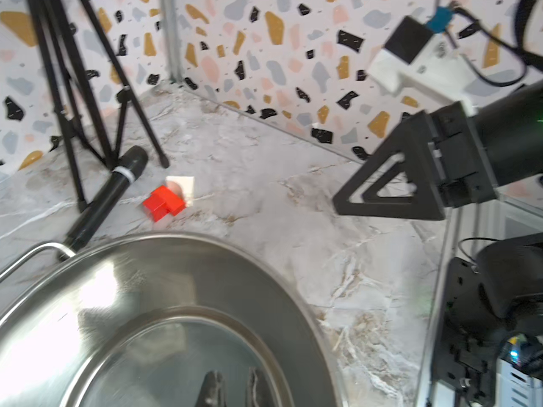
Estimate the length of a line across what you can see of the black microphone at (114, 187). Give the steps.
Actual size ≈ 20.3 cm
Opposite edges: (72, 248), (142, 149)
Size in the image = √((142 - 72)² + (248 - 149)²) = 121 px
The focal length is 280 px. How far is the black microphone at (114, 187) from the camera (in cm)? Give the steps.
Distance from the camera = focal length · actual size / size in the image = 280 · 20.3 / 121 = 47.0 cm
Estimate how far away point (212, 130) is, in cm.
63.2
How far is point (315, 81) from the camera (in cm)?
62.1
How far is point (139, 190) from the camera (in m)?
0.517
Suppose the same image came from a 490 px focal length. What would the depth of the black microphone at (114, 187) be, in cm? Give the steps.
Distance from the camera = focal length · actual size / size in the image = 490 · 20.3 / 121 = 82.2 cm
